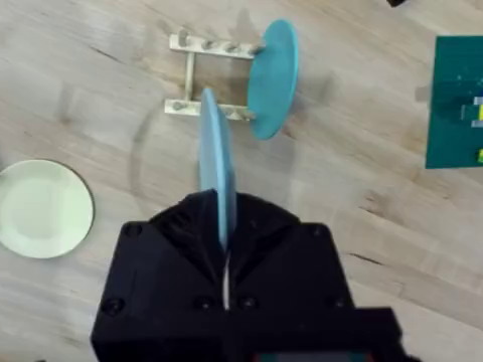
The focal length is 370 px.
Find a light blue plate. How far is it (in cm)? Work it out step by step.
Position in the image: (274, 68)
Endpoints: (261, 138), (284, 20)
Size in pixels = sqrt((284 - 261)**2 + (138 - 20)**2) = 120 px
Actual size ~ 10.9 cm
Distance from the camera = focal length * actual size / size in pixels = 370 * 10.9 / 120 = 33.6 cm
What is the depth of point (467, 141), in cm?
46.5
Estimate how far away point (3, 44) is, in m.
0.386
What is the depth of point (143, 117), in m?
0.416
